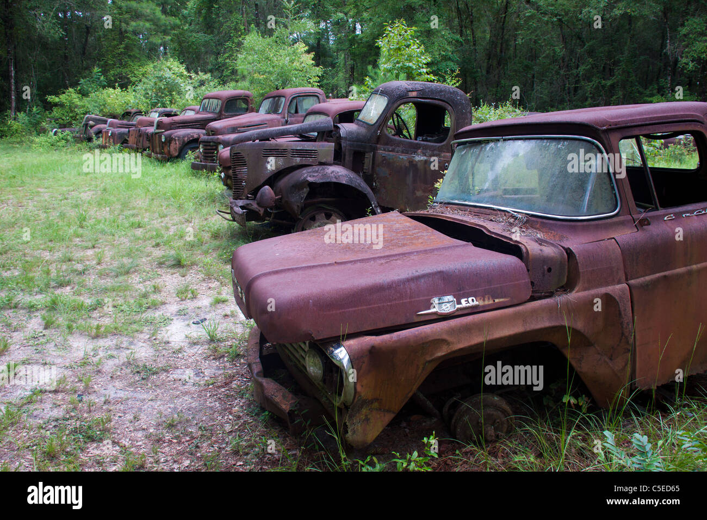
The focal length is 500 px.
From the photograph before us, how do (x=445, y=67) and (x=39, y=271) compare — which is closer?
(x=39, y=271)

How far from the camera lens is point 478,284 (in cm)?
253

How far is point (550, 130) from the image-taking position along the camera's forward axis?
306 cm

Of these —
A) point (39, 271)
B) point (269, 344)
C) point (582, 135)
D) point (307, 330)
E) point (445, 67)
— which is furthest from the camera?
point (445, 67)

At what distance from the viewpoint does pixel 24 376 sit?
3.84 meters

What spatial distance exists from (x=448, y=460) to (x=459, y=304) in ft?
2.87

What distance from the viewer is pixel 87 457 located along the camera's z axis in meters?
2.91

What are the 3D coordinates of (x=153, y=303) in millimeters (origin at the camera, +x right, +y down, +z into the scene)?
(-2125, 466, 5301)

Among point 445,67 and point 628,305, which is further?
point 445,67

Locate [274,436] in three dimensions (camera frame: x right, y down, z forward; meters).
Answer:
(-0.49, 1.09, 3.07)

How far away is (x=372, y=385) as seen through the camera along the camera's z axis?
7.45 ft

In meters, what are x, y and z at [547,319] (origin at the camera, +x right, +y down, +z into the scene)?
(1.00, 0.31, 2.56)

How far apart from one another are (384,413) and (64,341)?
3.46 metres

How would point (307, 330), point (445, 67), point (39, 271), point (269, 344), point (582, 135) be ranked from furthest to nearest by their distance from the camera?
point (445, 67) > point (39, 271) > point (269, 344) > point (582, 135) > point (307, 330)

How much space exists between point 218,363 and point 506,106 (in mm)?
13508

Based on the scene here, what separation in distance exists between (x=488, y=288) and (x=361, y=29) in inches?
1357

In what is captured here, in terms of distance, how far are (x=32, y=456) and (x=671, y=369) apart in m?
3.79

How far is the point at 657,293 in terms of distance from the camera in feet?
9.34

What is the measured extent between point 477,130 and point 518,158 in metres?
0.49

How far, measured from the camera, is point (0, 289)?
5602 mm

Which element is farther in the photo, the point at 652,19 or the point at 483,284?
the point at 652,19

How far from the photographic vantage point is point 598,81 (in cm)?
2980

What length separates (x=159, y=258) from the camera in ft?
22.5
